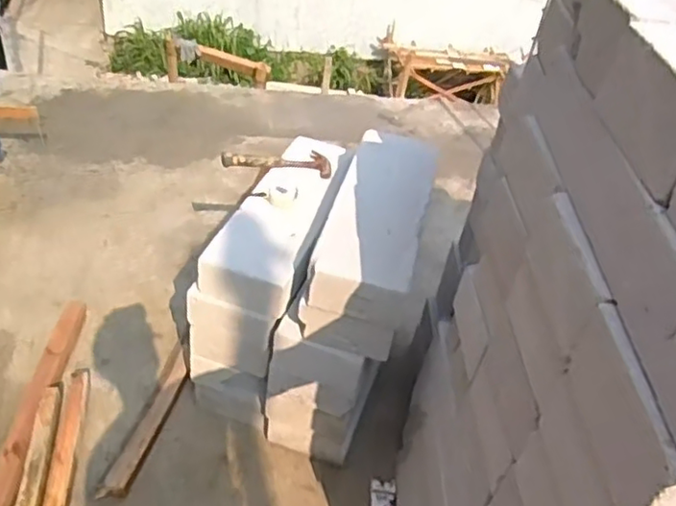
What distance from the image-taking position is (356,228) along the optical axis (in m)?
1.380

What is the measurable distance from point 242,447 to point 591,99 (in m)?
1.206

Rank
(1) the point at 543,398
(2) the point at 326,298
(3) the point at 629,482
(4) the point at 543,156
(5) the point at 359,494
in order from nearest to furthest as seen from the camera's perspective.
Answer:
(3) the point at 629,482 → (1) the point at 543,398 → (4) the point at 543,156 → (2) the point at 326,298 → (5) the point at 359,494

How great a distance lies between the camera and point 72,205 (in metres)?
2.352

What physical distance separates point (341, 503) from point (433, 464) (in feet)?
1.253

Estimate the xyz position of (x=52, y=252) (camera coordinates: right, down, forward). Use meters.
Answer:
(-0.960, -0.003, 2.154)

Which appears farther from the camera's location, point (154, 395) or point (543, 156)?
point (154, 395)

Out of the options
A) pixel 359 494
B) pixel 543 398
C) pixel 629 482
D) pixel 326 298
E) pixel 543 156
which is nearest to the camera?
pixel 629 482

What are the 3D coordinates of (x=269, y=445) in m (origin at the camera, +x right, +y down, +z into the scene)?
(-0.177, 0.497, 1.651)

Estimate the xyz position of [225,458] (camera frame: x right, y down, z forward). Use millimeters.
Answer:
(-282, 513, 1595)

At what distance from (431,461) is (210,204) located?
5.017 ft

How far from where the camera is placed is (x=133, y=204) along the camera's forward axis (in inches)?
94.99

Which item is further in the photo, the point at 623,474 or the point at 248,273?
the point at 248,273

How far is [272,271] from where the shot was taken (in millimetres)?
1368

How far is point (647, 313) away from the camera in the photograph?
0.586 metres

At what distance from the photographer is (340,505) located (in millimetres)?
1536

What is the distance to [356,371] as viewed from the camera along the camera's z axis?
4.535 feet

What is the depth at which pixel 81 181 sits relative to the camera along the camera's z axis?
8.148 ft

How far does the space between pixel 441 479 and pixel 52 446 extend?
0.877 metres

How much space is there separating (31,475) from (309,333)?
0.686 metres

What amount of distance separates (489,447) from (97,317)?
1.365 metres

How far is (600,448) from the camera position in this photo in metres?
0.618

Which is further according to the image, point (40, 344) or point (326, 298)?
point (40, 344)
